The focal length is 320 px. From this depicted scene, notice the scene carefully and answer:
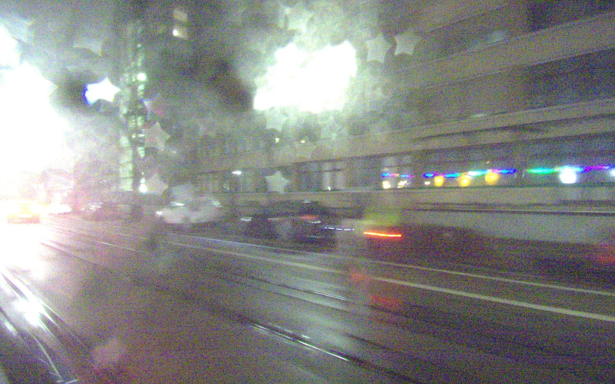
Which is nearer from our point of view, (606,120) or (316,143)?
(606,120)

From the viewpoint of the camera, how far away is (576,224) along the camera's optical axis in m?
10.0

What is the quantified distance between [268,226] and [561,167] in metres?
16.2

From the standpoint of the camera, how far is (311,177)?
29.2 m

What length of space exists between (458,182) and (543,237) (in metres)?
11.1

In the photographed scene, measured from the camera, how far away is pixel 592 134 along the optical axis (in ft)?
54.9

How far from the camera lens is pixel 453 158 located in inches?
843

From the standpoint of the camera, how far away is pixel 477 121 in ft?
65.6

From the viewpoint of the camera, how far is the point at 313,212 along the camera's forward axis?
10.9m

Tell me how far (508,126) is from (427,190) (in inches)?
231

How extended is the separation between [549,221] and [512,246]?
11.2 ft

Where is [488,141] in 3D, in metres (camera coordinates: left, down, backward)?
(-10.82, -2.97, -19.64)

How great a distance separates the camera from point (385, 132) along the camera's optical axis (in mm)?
23931

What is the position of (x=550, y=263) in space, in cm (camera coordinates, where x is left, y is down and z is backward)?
(-576, 164, -780)

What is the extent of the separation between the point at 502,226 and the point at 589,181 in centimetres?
964

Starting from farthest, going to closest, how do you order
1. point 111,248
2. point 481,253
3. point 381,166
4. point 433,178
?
point 381,166 > point 433,178 > point 111,248 > point 481,253

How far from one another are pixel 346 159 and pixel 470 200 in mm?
9604

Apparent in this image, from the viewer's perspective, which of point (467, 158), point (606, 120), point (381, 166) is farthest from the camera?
point (381, 166)

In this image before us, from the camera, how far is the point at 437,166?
22.1m

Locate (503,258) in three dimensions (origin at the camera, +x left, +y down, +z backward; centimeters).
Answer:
(-463, 152, -775)

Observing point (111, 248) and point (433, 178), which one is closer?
point (111, 248)

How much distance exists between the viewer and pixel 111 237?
13156 millimetres

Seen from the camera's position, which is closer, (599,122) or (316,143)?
(599,122)
